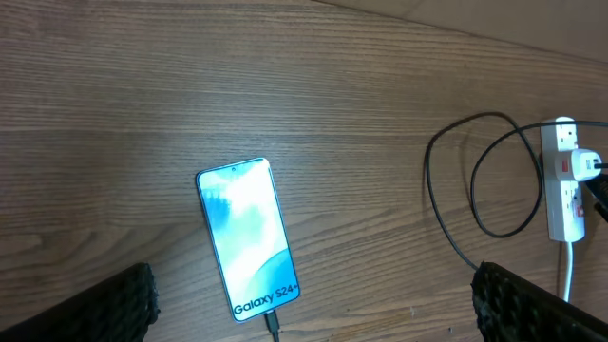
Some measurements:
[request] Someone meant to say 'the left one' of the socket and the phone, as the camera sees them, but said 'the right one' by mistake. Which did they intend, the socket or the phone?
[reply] the phone
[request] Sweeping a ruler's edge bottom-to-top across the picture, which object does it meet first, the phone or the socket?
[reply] the phone
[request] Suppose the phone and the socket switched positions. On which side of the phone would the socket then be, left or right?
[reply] left
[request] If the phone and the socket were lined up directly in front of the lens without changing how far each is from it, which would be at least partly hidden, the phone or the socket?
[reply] the socket
